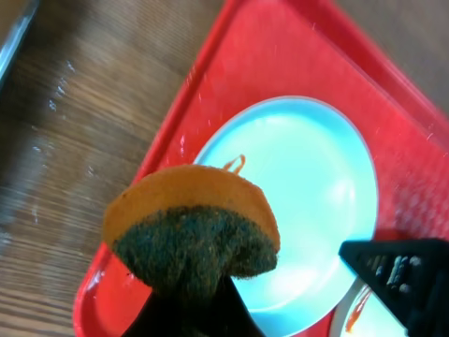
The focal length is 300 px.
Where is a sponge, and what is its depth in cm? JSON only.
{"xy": [191, 234], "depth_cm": 7.4}
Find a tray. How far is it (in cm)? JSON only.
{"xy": [286, 48], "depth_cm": 23.3}
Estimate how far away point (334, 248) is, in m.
0.28
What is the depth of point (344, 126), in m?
0.25
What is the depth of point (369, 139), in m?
0.28
